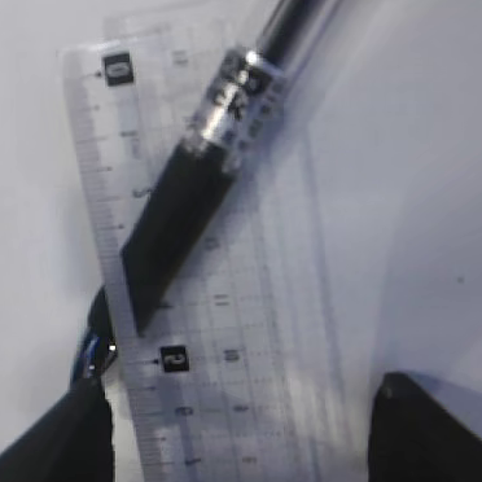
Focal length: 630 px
1. offset fingertips→the black pen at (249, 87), gripper frame, all three axes
(a) 0.00 m right / 0.06 m down / 0.01 m forward
(b) 0.00 m right / 0.06 m up / 0.01 m forward
(b)
2. Distance of the ruler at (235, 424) from the lens?
(a) 0.12 m
(b) 0.25 m
(c) 0.51 m
(a)
